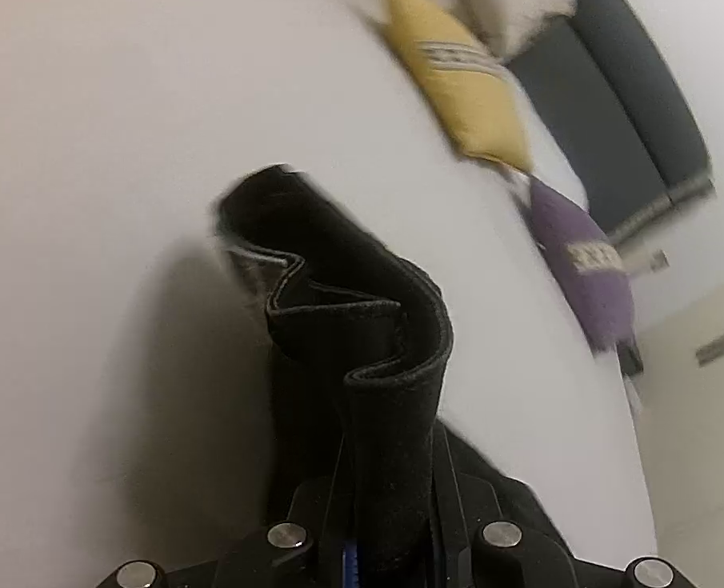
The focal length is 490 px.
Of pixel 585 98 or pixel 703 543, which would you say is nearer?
pixel 703 543

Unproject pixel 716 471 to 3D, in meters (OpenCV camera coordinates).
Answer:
(1.352, 0.663, 1.462)

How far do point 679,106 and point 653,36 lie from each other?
33.0 centimetres

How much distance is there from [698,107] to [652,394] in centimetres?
136.9

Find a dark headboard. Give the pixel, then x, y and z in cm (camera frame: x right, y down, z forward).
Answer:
(609, 62), at (98.2, -96.3, 168.9)

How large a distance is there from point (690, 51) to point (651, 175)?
62.2 cm

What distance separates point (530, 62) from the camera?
5.725 feet

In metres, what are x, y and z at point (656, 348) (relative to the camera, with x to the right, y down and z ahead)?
(1.528, 0.265, 2.259)

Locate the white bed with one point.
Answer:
(9, 118)

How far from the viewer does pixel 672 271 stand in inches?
86.93

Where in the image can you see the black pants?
(361, 310)

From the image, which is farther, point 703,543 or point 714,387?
point 714,387

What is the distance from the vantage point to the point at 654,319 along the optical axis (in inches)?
93.25

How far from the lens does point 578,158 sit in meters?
1.89

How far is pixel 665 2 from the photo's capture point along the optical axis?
156.9 centimetres

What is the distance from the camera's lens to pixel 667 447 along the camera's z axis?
1.75m

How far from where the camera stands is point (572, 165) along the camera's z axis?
1906 mm

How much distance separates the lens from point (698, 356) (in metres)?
1.99

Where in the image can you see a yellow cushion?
(465, 70)

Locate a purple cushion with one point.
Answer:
[585,262]

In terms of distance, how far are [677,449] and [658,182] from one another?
1.16 meters
